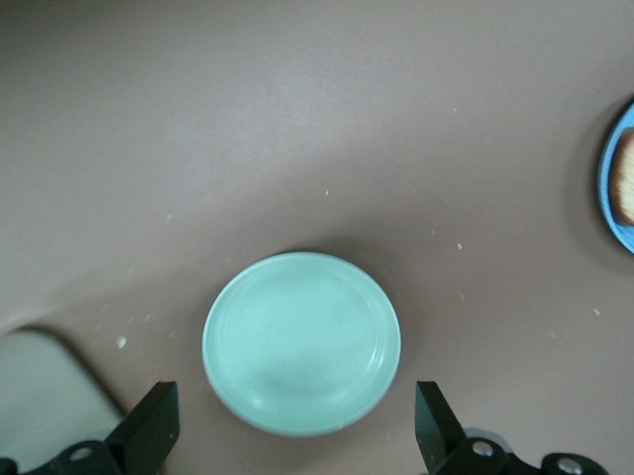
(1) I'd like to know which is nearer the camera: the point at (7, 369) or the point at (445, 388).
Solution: The point at (7, 369).
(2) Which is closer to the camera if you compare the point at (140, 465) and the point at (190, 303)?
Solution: The point at (140, 465).
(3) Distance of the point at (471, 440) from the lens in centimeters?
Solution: About 10.9 centimeters.
